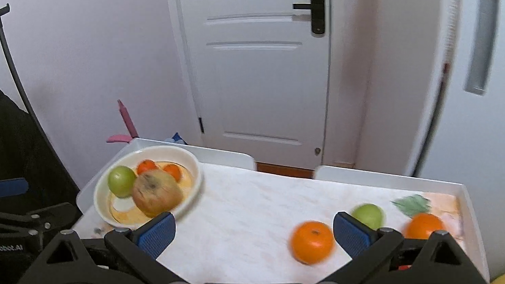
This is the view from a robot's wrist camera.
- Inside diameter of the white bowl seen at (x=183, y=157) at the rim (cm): 20 cm
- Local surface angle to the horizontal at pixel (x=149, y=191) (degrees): 21 degrees
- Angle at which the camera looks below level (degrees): 36 degrees
